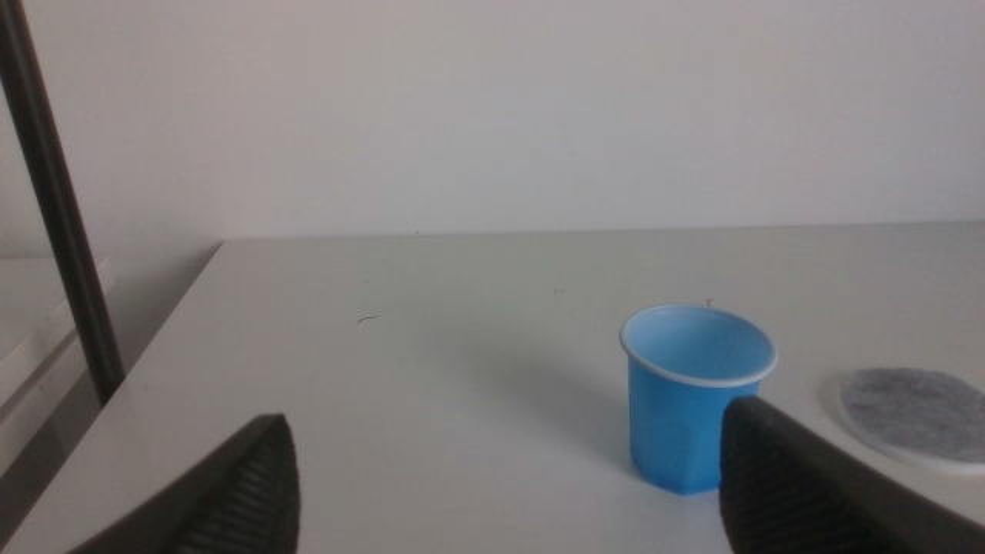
Q1. Someone who gets it right says the cup is on which side of the gripper in the camera view, left or right?
(A) left
(B) right
A1. (B) right

Q2. If you faced the camera, which of your ears, left or right, would be farther from the cup?
(A) right
(B) left
A2. (A) right

